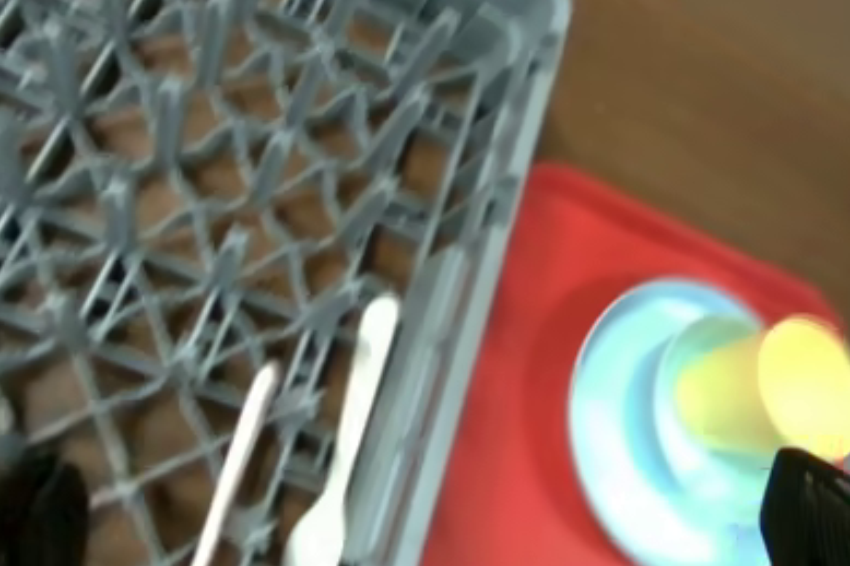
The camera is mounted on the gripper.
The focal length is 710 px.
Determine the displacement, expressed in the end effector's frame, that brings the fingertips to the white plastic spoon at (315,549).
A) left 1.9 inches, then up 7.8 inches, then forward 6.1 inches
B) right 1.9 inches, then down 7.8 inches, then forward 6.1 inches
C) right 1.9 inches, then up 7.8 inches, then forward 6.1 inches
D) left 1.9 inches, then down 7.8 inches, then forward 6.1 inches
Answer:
D) left 1.9 inches, then down 7.8 inches, then forward 6.1 inches
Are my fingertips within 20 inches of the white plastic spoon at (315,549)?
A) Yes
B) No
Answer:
A) Yes
